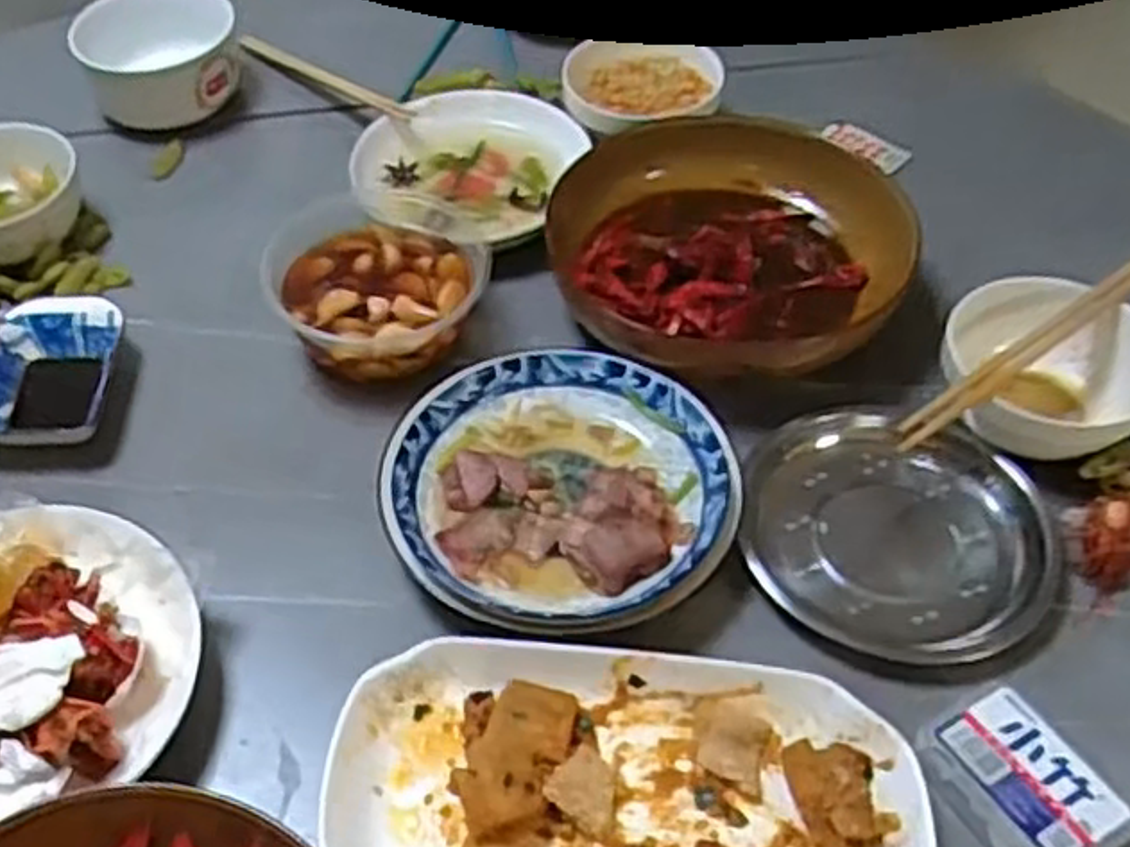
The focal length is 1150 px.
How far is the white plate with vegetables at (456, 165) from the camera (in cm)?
84.9
